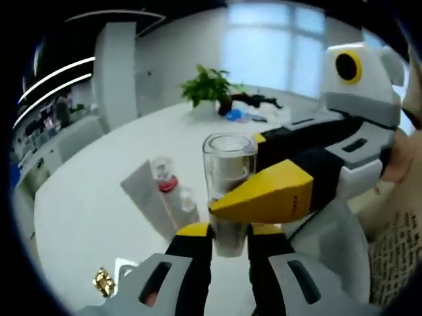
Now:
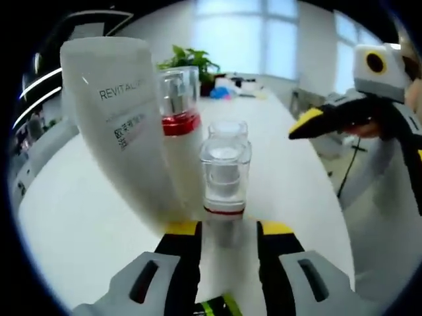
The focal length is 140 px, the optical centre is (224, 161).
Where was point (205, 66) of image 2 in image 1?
[224, 86]
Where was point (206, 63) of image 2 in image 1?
[225, 84]
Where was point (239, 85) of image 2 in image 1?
[257, 106]
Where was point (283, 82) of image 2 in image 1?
[308, 102]
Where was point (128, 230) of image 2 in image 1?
[141, 221]
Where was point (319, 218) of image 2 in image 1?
hidden
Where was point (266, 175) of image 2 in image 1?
hidden
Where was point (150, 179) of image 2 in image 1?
[152, 208]
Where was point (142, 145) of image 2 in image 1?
[149, 200]
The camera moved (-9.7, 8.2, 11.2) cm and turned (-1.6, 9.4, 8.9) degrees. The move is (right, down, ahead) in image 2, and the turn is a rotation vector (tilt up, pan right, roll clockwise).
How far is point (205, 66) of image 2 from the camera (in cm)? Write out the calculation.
In image 1: (224, 86)
Lens distortion: too large to triangulate
Depth by eye ≈ 71.6 cm
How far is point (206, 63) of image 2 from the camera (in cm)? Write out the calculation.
In image 1: (225, 84)
Lens distortion: too large to triangulate
Depth by eye ≈ 71.6 cm
